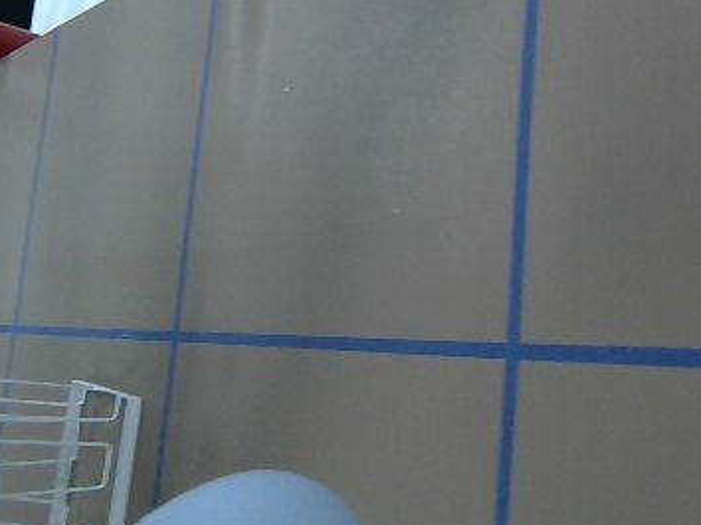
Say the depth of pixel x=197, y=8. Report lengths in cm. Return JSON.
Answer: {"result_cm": 92}
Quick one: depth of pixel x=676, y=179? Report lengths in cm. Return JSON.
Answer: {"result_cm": 48}
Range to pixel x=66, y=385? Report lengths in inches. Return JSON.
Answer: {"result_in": 40}
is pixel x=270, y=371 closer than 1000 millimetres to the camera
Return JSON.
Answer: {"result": true}
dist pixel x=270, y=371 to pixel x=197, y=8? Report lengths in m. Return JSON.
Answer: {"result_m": 0.41}
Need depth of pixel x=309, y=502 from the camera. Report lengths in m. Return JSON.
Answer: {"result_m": 0.18}
